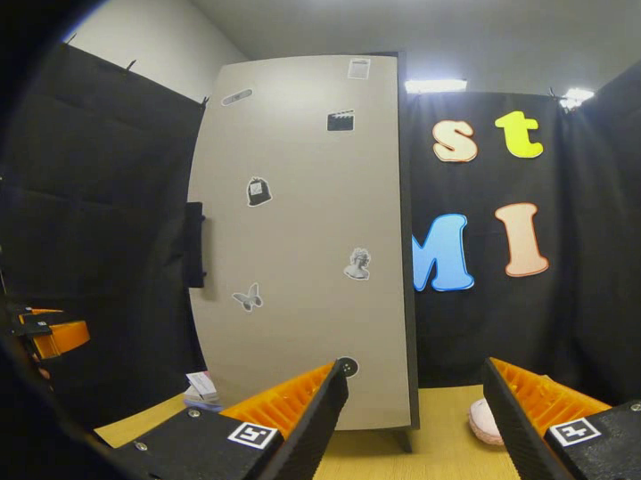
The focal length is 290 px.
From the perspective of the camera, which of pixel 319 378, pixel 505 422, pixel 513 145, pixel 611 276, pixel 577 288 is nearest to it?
pixel 505 422

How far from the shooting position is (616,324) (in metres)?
0.435

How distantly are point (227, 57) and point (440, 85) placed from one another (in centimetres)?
191.0

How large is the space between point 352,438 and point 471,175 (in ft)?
3.196

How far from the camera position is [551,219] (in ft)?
2.354

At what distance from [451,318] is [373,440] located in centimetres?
51.9

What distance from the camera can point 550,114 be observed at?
0.782m

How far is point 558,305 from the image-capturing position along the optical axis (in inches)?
26.01

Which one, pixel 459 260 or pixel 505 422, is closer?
pixel 505 422

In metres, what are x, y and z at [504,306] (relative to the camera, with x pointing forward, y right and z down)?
(0.742, 0.567, 0.252)

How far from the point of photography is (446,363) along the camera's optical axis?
792 mm

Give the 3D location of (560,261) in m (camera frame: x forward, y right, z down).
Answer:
(0.680, 0.766, 0.087)

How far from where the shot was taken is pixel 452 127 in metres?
0.932

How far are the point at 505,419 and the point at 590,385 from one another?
3.072 ft

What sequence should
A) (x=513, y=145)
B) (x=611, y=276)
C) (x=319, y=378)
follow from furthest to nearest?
(x=513, y=145)
(x=611, y=276)
(x=319, y=378)

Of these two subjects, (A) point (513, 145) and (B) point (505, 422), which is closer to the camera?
(B) point (505, 422)

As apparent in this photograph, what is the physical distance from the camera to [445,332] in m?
0.807

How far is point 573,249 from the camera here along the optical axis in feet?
2.178

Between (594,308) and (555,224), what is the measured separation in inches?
14.09

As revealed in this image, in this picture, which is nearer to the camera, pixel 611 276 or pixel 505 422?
pixel 505 422

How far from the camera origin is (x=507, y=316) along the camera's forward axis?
2.402ft

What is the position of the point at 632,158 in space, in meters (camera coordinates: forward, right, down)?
(0.409, 0.865, -0.284)

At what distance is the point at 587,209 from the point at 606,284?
0.301 metres
